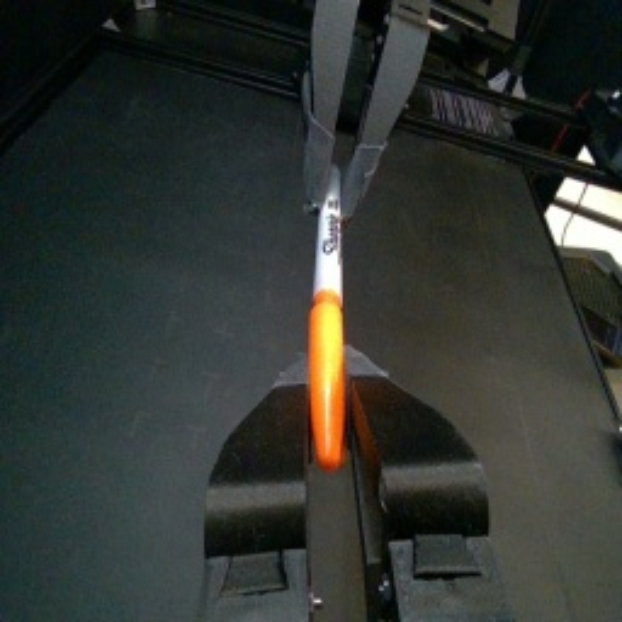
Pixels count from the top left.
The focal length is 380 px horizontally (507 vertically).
**Question:** Please report the distance between the lens and point (409, 156). Answer in centimeters.
**Answer:** Approximately 62.3 cm

**Question:** Work out how far point (409, 244) is from the camera's viewpoint. Answer in centimeters.
**Answer:** Approximately 51.0 cm

**Question:** Which has the larger distance to the camera, point (18, 290) or point (217, 200)?
**Answer:** Point (217, 200)

**Question:** I need to know if point (475, 251) is closer than 30 cm to the camera. Write 1 for yes and 0 for no.
**Answer:** 0

**Question:** Where along the depth axis is point (146, 176), counting from the camera (centimeters)?
**Answer:** Approximately 49.1 cm

